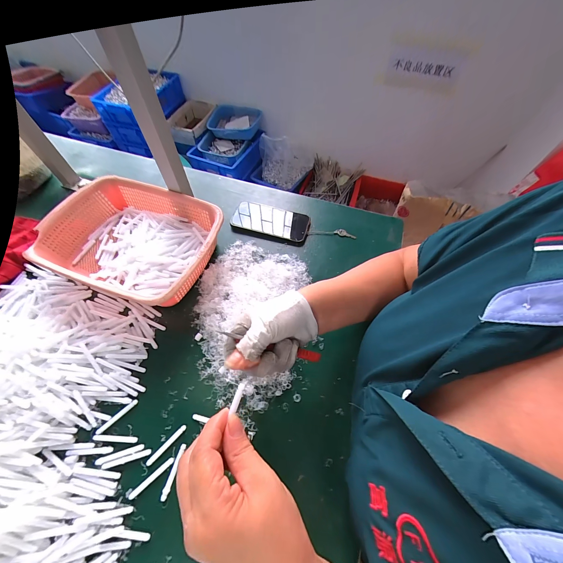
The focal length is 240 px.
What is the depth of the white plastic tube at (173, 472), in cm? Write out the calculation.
Opposite edges: (184, 444), (162, 502)
True size ≈ 8.1 cm
Size in the image = sqrt((184 - 162)^2 + (502 - 444)^2) = 62 px
Depth = focal length * true size / size in the image = 240 * 8.1 / 62 = 31.4 cm
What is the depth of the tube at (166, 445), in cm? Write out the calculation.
Opposite edges: (186, 425), (146, 466)
True size ≈ 7.7 cm
Size in the image = sqrt((186 - 146)^2 + (466 - 425)^2) = 57 px
Depth = focal length * true size / size in the image = 240 * 7.7 / 57 = 32.4 cm
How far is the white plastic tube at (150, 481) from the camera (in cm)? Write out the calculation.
Opposite edges: (128, 499), (174, 458)
True size ≈ 7.9 cm
Size in the image = sqrt((174 - 128)^2 + (499 - 458)^2) = 62 px
Depth = focal length * true size / size in the image = 240 * 7.9 / 62 = 30.6 cm
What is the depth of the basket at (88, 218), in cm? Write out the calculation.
Opposite edges: (43, 218), (206, 266)
True size ≈ 31.2 cm
Size in the image = sqrt((206 - 43)^2 + (266 - 218)^2) = 170 px
Depth = focal length * true size / size in the image = 240 * 31.2 / 170 = 44.0 cm
